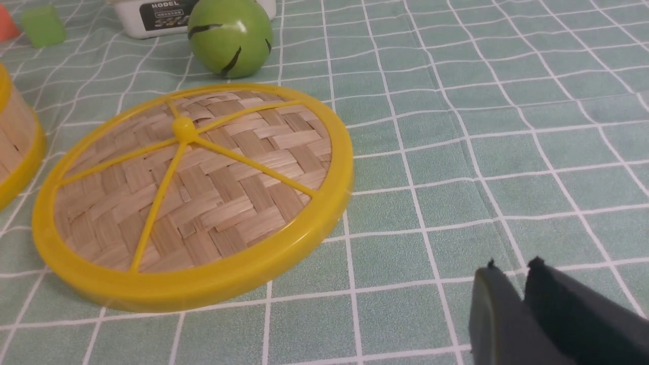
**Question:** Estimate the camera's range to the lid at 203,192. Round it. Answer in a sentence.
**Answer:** The lid at 203,192 has a depth from the camera of 11 in.

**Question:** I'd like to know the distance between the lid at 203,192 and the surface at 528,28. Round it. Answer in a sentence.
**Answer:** The distance of the lid at 203,192 from the surface at 528,28 is about 14 in.

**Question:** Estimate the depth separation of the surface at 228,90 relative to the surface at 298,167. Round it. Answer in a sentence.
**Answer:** Taking the surface at 298,167 as the reference, the surface at 228,90 is farther away by 4 in.

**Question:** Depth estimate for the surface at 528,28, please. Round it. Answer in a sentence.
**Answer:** From the lens, the surface at 528,28 is about 18 in away.

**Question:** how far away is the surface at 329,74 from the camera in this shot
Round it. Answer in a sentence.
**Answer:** Relative to the camera, the surface at 329,74 sits at a depth of 17 in.

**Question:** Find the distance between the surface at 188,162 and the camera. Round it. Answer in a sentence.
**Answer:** From where the picture was taken, the surface at 188,162 is about 12 in away.

